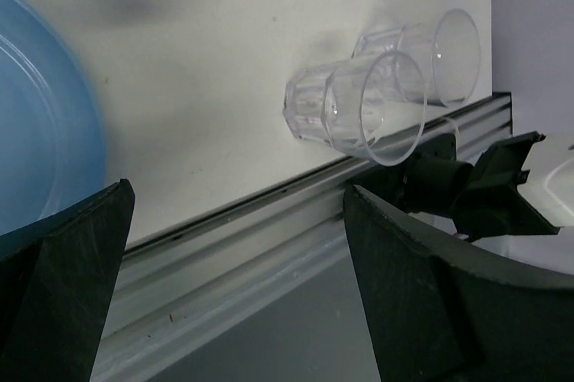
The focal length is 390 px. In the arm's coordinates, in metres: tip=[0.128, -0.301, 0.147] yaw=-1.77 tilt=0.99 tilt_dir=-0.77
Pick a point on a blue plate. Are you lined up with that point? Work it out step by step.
Blue plate: at (19, 137)
Spot straight below the gripper: (112, 154)
Offset right in the picture ≈ -0.054 m
Offset up in the picture ≈ 0.014 m
Picture right, in the arm's axes = (cos(yaw), sin(yaw)) = (cos(-1.77), sin(-1.77)) = (-0.198, -0.980)
Picture up, in the arm's axes = (-sin(yaw), cos(yaw)) = (0.980, -0.198)
Move = offset right × picture right + offset up × picture up = -0.054 × (-0.198, -0.980) + 0.014 × (0.980, -0.198) = (0.024, 0.050) m
Goal = tip + move = (0.128, -0.301) + (0.024, 0.050) = (0.152, -0.251) m
Length of the move = √(0.024² + 0.050²) = 0.055 m
Lined up (within 0.02 m)? 0.055 ≥ 0.02, so no
